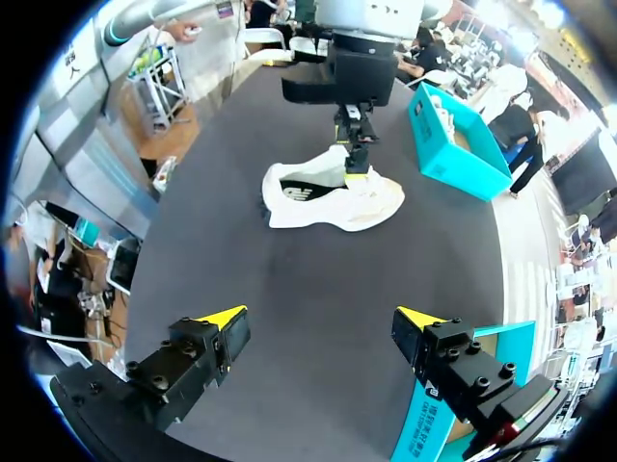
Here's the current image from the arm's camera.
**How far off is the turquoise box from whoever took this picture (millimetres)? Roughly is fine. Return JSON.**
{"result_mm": 415}

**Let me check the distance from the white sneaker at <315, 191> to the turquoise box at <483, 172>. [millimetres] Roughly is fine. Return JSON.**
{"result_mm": 475}

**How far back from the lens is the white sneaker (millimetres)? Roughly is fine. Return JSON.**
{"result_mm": 382}

